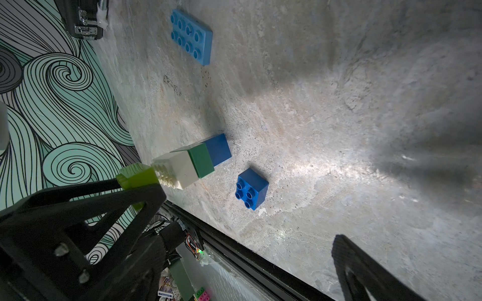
Estimate how far from the lens the blue brick @ (191,35) is.
A. 4 inches
B. 2 inches
C. 13 inches
D. 7 inches
D
To center the gripper on the blue brick @ (191,35), go left or right?
A. right
B. left
B
